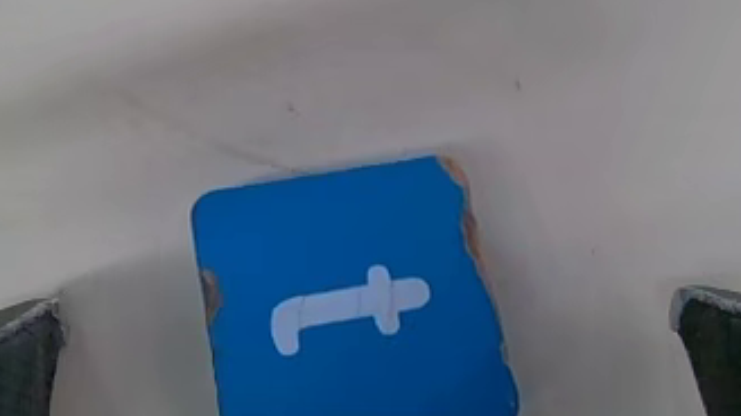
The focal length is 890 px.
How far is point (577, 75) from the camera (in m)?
0.113
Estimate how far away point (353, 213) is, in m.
0.099
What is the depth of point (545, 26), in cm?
11.4
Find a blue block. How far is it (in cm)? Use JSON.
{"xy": [358, 344], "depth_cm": 9.4}
